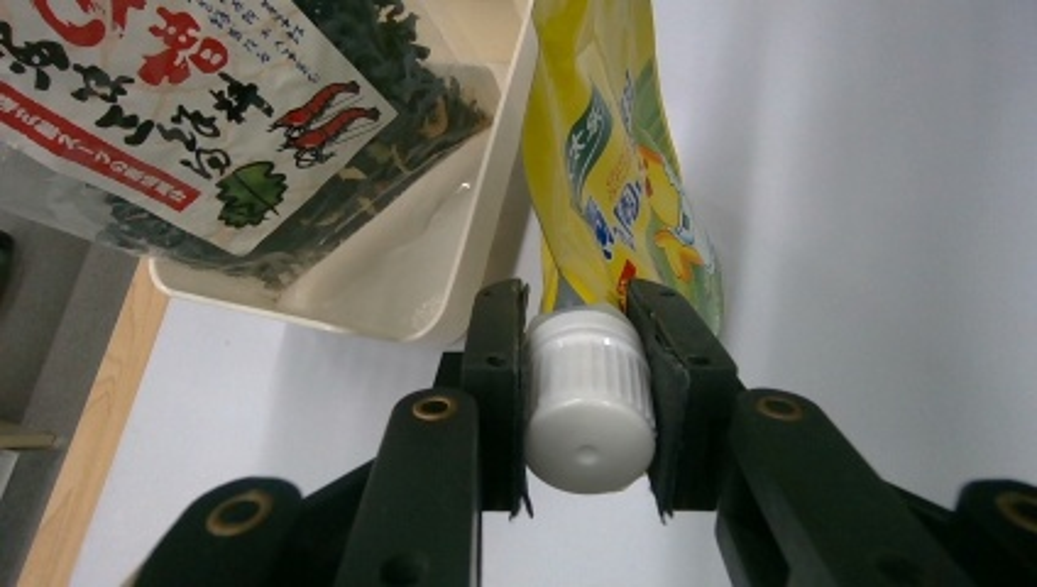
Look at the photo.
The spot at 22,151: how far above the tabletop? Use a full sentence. Relative to the tabletop, the height of the spot at 22,151 is 16.8 cm.
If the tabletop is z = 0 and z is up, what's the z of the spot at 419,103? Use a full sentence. The spot at 419,103 is 7.9 cm above the tabletop.
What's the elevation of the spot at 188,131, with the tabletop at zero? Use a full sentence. Measured up from the tabletop, the spot at 188,131 is at 14.0 cm.
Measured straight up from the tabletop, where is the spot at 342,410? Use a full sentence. The spot at 342,410 is 0.0 cm above the tabletop.
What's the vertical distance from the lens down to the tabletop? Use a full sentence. The lens's height over the tabletop is 26.7 cm.
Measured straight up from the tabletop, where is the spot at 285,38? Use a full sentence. Measured up from the tabletop, the spot at 285,38 is at 14.1 cm.
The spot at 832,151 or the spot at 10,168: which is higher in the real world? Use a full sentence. The one that's higher is the spot at 10,168.
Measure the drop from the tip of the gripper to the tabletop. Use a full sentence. To bring its tips level with the tabletop, the hand must descend 15.8 cm.
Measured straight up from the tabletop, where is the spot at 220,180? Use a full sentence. Measured up from the tabletop, the spot at 220,180 is at 11.8 cm.
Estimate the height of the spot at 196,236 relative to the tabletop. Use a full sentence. Measured up from the tabletop, the spot at 196,236 is at 10.5 cm.
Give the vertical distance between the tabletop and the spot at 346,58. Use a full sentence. The spot at 346,58 is 12.0 cm above the tabletop.
